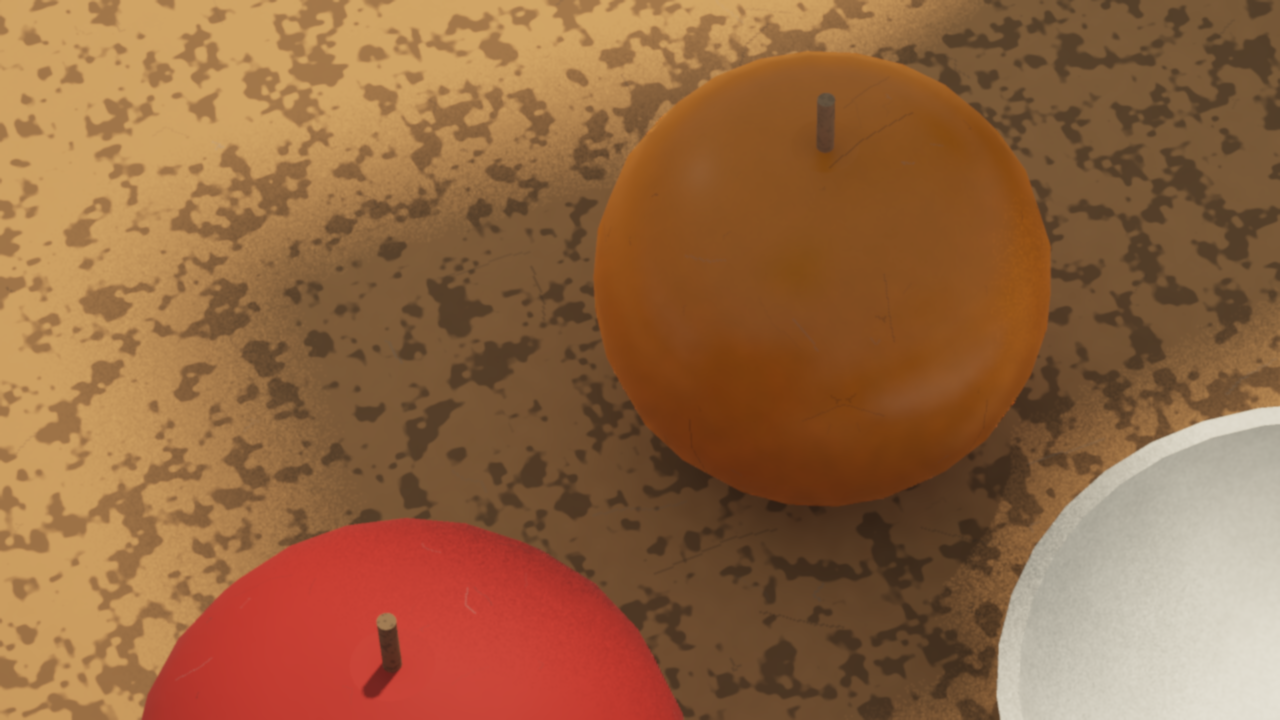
- How far do you reckon pixel x=797, y=184 is from pixel x=266, y=552 in cm? Answer in JSON.
- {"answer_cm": 10.3}
- Give me the depth of pixel x=1274, y=515. Report lengths in cm. Answer in JSON.
- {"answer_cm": 57.2}
- What's the camera's distance to pixel x=530, y=429 in cm? Answer in JSON.
- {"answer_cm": 60.1}
- Compute the depth of pixel x=797, y=184 in camera coordinates. Report lengths in cm. Answer in JSON.
- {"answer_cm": 55.0}
- Depth estimate for pixel x=439, y=79, please. Report lengths in cm. Answer in JSON.
- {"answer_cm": 64.3}
- Range to pixel x=266, y=552 in cm? Answer in JSON.
- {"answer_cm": 58.9}
- What's the as-the-crow-flies distance from pixel x=1079, y=188 to pixel x=1274, y=515 in cm? Answer in JSON.
- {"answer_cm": 7.7}
